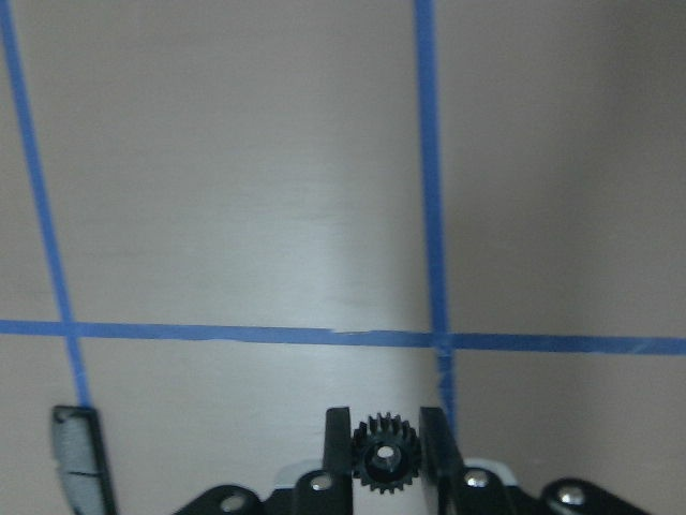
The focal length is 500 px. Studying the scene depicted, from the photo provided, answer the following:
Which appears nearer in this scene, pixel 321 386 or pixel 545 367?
pixel 545 367

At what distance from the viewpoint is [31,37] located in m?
0.289

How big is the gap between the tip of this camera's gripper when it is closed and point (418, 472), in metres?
0.044

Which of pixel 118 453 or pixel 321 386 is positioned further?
pixel 118 453

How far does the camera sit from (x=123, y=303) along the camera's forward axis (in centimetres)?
31.7

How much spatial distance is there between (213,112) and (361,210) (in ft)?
0.329

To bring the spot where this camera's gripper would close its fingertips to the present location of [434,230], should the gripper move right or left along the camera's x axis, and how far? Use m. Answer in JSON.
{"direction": "right", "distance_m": 0.036}

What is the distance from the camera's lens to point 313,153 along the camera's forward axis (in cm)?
27.6

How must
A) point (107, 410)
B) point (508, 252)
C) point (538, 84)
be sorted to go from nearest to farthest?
point (538, 84) → point (508, 252) → point (107, 410)

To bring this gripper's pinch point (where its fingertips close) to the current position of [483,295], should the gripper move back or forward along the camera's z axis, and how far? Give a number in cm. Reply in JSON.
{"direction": "forward", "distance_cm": 11.6}

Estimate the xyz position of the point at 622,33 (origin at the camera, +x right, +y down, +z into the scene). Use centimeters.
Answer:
(13.3, -10.8, 23.8)

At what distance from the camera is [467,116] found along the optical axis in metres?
0.258

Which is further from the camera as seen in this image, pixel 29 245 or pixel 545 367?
pixel 29 245

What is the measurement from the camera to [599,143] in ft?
0.819

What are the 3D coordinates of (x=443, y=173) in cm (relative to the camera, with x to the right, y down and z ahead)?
(5.2, -4.6, 26.6)

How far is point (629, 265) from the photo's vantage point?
0.260m

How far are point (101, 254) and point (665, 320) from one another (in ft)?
1.078

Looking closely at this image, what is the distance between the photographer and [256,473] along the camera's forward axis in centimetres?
32.8

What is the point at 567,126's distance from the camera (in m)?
0.251

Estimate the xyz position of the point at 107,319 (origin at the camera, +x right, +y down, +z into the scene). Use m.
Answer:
(-0.154, 0.039, 0.322)

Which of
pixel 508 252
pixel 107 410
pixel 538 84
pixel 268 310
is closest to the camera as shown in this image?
pixel 538 84

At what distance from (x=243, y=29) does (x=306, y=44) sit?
0.035 metres

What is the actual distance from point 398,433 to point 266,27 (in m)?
0.222

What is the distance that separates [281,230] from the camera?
0.947ft

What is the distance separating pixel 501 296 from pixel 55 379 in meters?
0.298

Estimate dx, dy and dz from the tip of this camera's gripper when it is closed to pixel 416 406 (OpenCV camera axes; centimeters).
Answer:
(3.0, 3.0, 13.7)
